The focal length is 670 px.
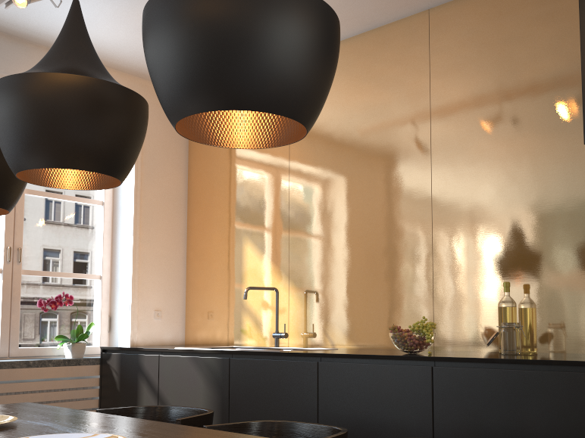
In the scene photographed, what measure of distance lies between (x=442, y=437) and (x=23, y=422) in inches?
62.1

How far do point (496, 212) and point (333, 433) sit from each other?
1641mm

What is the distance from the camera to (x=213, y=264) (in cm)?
483

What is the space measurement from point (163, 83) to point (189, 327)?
3784mm

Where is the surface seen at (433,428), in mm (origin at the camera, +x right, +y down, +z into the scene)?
(576, 860, 2671)

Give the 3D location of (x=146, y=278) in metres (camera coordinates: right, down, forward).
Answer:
(-1.03, 0.43, 4.78)

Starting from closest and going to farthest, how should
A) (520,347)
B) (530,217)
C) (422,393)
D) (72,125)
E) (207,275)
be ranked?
(72,125), (422,393), (520,347), (530,217), (207,275)

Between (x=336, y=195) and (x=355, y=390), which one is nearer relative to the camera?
(x=355, y=390)

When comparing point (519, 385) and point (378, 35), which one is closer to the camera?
point (519, 385)

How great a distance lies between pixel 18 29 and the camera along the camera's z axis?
4.19 metres

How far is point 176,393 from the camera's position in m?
3.83

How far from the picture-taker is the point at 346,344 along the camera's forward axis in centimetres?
391

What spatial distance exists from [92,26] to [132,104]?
100 inches

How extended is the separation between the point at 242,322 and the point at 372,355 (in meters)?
1.78

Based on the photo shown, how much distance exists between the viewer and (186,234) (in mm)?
5082

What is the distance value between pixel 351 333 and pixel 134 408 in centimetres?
147

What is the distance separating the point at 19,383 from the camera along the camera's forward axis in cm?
403

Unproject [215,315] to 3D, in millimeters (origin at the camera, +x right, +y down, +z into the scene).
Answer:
(-545, 685, 4752)

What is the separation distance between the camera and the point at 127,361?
13.8 ft

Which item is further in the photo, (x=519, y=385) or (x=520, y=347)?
(x=520, y=347)

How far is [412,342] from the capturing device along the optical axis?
2978mm

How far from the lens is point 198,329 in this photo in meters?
4.87

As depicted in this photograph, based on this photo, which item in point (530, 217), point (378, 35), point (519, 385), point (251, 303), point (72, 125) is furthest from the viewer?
point (251, 303)
